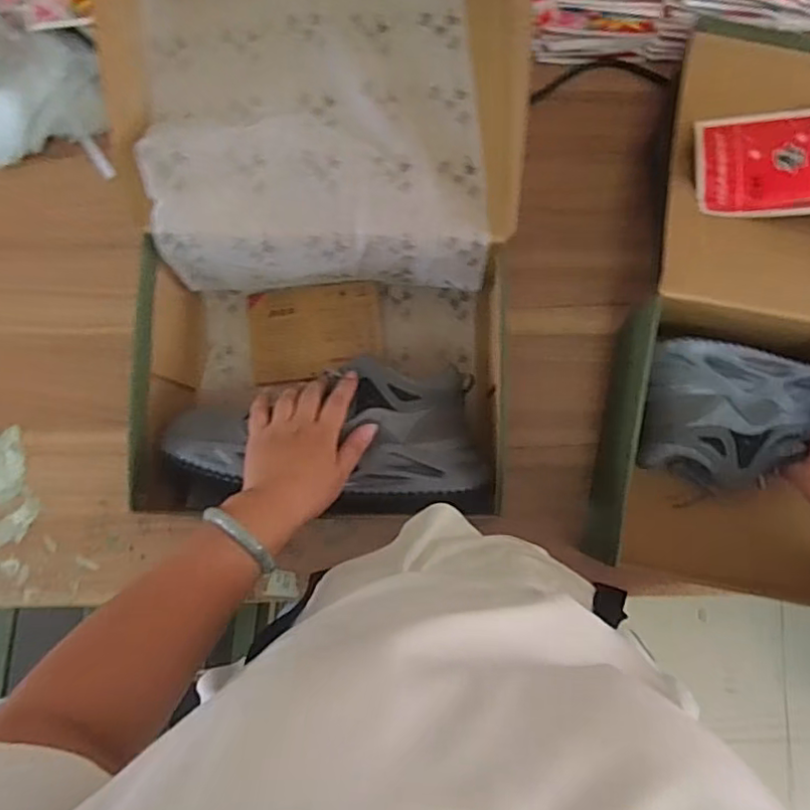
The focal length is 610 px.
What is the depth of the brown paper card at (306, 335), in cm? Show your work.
Edge pixels: (249, 341), (382, 325)
Real size across the view ≈ 14.4 cm
Size in the image = √((382 − 249)² + (341 − 325)²) = 134 px
Depth = focal length × real size / size in the image = 610 × 14.4 / 134 = 65.6 cm
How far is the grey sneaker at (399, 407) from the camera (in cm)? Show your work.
Edge pixels: (159, 444), (477, 444)
Real size across the view ≈ 30.1 cm
Size in the image = 477 − 159 = 318 px
Depth = focal length × real size / size in the image = 610 × 30.1 / 318 = 57.7 cm
